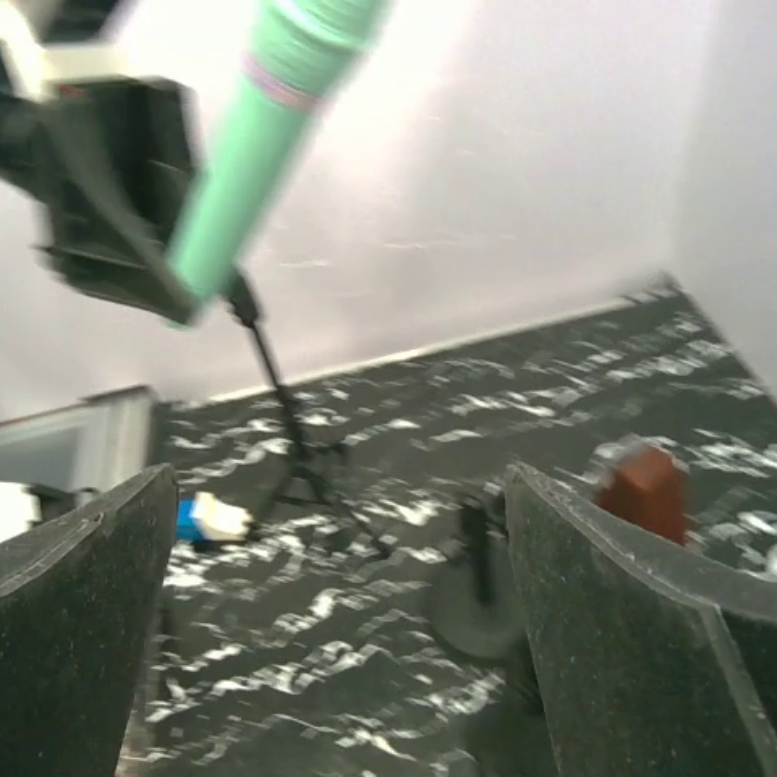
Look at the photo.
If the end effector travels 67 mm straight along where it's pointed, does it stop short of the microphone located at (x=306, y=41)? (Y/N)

Y

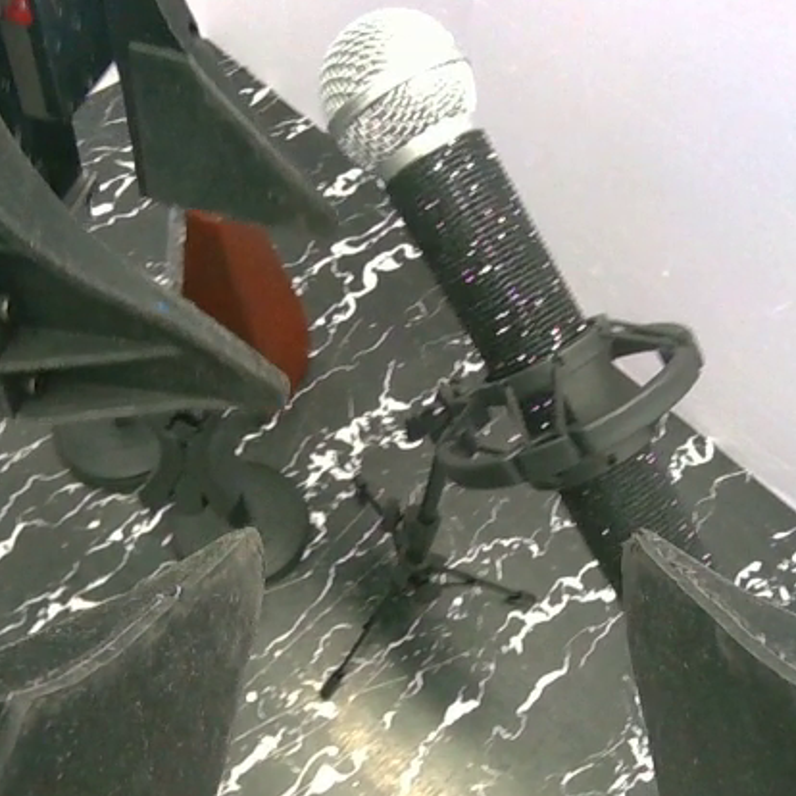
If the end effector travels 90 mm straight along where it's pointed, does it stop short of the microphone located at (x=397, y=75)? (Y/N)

Y

